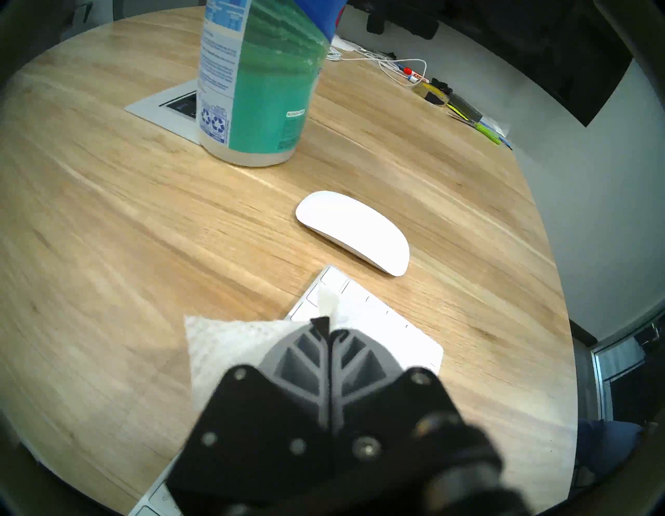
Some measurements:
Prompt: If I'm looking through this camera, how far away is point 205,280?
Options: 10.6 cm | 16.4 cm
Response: 16.4 cm

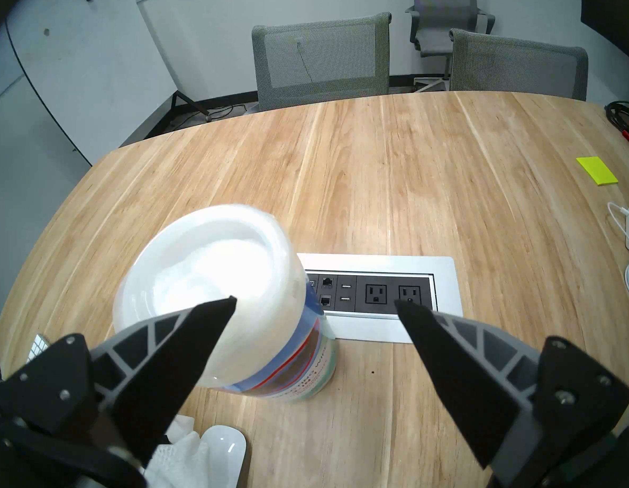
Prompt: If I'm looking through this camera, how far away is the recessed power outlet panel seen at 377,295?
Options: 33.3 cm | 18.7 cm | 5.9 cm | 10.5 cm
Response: 33.3 cm

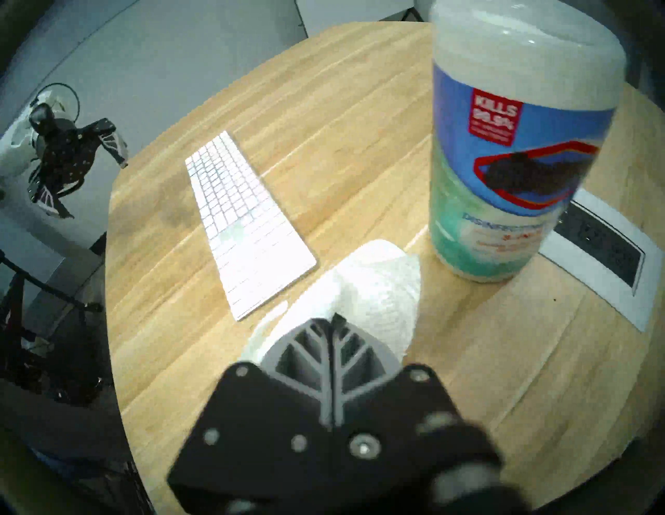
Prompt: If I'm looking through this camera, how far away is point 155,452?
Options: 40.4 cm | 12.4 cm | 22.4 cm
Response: 22.4 cm

